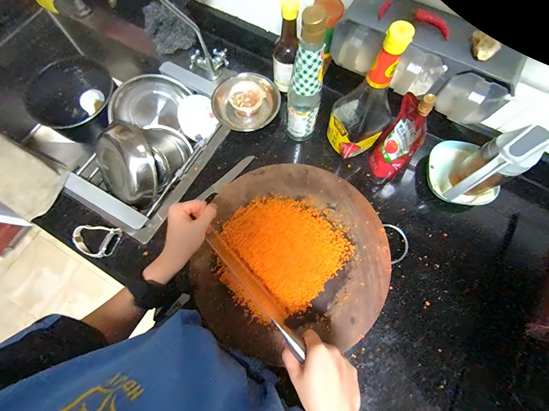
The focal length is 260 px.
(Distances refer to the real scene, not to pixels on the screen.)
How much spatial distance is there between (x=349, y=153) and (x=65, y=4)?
793 millimetres

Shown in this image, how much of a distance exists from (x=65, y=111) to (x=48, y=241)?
805mm

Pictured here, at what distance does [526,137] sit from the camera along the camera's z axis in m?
0.40

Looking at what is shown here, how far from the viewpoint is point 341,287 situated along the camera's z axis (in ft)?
1.43

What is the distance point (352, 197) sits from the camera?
1.572ft

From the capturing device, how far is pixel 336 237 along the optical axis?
0.46 m

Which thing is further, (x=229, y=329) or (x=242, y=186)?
(x=242, y=186)

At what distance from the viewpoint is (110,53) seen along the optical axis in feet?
2.56

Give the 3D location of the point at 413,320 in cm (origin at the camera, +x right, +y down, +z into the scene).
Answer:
(24.5, 20.3, 45.5)

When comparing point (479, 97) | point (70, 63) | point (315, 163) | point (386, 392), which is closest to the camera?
point (479, 97)

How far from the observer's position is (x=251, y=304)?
1.400 ft

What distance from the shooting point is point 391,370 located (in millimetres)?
433

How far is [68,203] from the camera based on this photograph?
540 millimetres

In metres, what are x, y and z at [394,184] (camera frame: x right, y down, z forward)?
(0.323, -0.056, 0.696)

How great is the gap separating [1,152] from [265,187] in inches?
23.27

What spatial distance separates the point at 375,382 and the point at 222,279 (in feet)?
1.00

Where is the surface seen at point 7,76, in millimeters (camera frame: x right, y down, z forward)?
(-726, -353, 704)

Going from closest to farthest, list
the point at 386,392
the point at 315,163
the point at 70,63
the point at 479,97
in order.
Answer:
the point at 479,97 < the point at 386,392 < the point at 315,163 < the point at 70,63

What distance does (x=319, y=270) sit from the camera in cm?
43.7

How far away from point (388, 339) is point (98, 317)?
44.3 centimetres

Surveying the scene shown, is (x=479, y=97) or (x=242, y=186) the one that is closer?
(x=479, y=97)

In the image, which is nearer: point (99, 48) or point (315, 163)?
point (315, 163)

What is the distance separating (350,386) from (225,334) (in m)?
0.20
